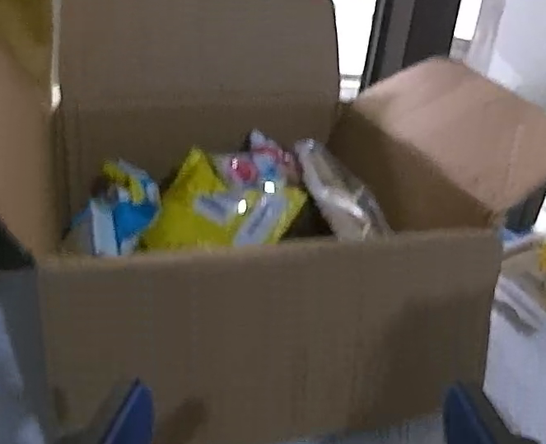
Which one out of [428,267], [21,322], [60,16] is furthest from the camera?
[60,16]

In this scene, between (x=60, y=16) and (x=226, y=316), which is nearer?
(x=226, y=316)

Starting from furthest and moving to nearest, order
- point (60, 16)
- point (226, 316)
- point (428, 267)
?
point (60, 16) → point (428, 267) → point (226, 316)

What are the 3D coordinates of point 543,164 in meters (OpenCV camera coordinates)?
(0.189, -0.043, 0.318)

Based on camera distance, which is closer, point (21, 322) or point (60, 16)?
point (21, 322)

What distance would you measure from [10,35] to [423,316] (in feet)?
1.162

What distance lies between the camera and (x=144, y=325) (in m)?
0.218

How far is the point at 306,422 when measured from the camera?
0.855 feet

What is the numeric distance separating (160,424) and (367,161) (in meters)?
0.300

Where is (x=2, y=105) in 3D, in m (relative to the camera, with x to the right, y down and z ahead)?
(-0.159, -0.071, 0.262)

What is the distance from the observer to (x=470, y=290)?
0.288 m

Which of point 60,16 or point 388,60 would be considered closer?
point 60,16

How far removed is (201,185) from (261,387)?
0.564 ft

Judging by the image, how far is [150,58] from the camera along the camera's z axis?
0.418 m

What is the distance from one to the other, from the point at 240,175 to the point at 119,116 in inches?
4.76

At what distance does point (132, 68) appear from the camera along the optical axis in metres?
0.413

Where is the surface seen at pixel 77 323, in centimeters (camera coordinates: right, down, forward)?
(-8.6, 4.3, 20.6)

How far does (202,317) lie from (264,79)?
0.954 ft

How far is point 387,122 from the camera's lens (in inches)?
16.87

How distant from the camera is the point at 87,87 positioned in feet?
1.315

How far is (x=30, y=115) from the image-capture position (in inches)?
12.37

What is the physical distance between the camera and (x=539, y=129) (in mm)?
349

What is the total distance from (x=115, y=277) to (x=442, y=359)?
0.197 metres
